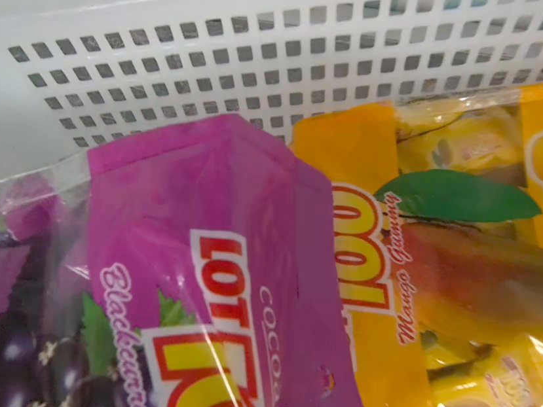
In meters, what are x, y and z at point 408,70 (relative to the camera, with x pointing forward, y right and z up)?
(0.228, 0.069, 0.062)

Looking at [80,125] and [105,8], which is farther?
[80,125]

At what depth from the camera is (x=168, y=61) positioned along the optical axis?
0.22 m

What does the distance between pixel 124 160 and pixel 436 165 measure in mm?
151

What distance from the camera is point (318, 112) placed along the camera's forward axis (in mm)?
248

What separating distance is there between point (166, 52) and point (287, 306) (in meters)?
0.14

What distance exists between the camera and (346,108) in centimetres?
24.6

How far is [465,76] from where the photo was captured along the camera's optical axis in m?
0.23

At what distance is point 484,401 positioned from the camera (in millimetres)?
174

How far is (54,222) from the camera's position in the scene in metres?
0.12

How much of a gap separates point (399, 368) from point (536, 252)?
75mm

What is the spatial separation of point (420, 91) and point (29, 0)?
18.9 centimetres

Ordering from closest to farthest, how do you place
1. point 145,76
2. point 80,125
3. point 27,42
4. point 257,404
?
point 257,404
point 27,42
point 145,76
point 80,125

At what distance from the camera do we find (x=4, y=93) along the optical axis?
0.22 m

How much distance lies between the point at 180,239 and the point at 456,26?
0.557 ft

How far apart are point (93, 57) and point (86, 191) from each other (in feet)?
0.39

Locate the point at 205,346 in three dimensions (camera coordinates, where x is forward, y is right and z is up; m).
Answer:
(0.093, -0.014, -0.029)

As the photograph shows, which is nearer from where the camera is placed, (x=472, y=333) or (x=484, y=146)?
(x=472, y=333)

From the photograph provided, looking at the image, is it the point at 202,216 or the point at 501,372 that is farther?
the point at 501,372

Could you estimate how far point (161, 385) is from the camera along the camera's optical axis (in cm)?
9.4

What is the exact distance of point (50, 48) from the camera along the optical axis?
7.88 inches

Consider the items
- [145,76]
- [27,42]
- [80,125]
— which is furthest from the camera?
[80,125]

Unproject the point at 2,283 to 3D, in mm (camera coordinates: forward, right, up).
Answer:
(117, -73, -21)
